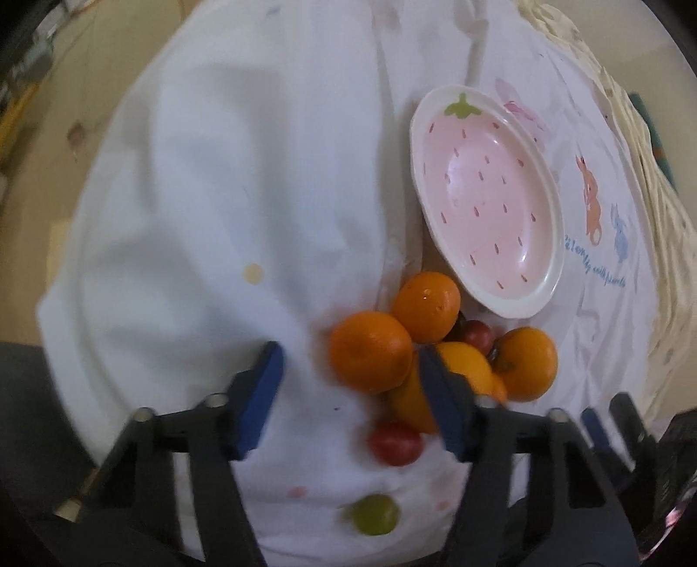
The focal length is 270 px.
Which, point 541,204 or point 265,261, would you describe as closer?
point 265,261

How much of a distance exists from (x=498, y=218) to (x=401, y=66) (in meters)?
0.15

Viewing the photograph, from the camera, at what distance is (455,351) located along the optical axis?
135mm

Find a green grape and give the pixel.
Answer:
(375, 515)

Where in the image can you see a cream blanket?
(610, 87)

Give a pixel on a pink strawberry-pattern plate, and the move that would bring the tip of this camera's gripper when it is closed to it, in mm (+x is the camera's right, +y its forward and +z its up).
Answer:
[488, 201], offset (119, 72, 103)

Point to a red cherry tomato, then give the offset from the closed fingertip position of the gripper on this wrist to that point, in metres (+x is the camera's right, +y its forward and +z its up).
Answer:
(395,442), offset (0.027, 0.005, -0.060)

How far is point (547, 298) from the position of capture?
0.620ft

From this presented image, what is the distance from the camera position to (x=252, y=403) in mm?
79

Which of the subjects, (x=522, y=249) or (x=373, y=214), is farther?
(x=522, y=249)

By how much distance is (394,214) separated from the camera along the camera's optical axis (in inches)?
6.16

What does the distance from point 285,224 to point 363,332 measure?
6.4 cm

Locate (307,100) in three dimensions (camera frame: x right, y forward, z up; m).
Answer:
(-0.024, 0.123, 0.100)

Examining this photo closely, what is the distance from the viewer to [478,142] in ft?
0.66

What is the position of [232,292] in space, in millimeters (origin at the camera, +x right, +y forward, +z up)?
(-54, 115, -6)

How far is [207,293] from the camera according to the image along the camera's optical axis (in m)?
0.11

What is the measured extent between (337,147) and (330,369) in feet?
0.40

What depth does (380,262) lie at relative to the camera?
15.3 cm

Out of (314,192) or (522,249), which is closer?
(314,192)

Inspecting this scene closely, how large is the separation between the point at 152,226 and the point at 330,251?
9.1cm

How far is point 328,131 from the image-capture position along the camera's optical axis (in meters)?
0.14
